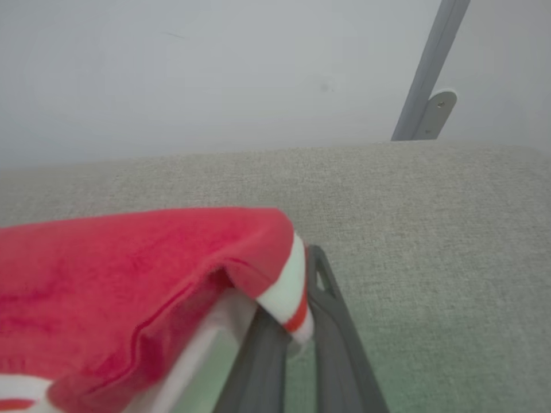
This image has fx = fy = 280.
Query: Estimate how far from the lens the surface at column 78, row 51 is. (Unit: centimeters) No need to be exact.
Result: 27 cm
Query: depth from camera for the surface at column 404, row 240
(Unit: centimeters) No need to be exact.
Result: 19 cm
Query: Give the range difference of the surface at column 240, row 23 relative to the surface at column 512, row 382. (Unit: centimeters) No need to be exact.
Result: 12 cm
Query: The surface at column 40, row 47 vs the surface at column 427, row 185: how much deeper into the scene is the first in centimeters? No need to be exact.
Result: 4 cm
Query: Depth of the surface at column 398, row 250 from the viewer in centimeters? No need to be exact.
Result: 19 cm
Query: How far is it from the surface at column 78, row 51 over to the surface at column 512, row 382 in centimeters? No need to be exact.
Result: 41 cm
